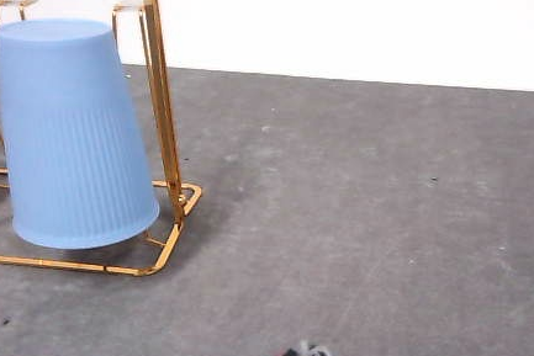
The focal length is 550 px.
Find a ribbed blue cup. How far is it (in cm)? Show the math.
Pixel: (82, 191)
Edge pixels: (64, 20), (89, 246)
Size in the image = √((89 − 64)² + (246 − 20)²) = 227 px
Physical size ≈ 11.8 cm
Distance from the camera = focal length × physical size ÷ size in the image = 550 × 11.8 ÷ 227 = 28.6 cm
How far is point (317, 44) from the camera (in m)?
0.716
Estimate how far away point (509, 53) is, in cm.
68.9
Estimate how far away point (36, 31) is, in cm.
27.3
